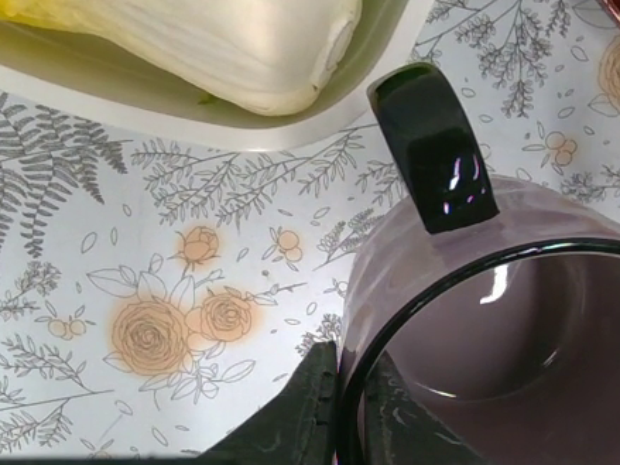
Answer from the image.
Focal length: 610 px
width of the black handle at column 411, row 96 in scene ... 1.6cm.
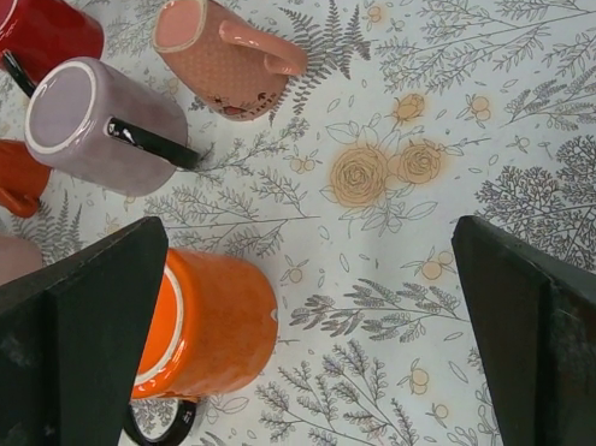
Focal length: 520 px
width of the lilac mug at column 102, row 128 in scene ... 7.9cm.
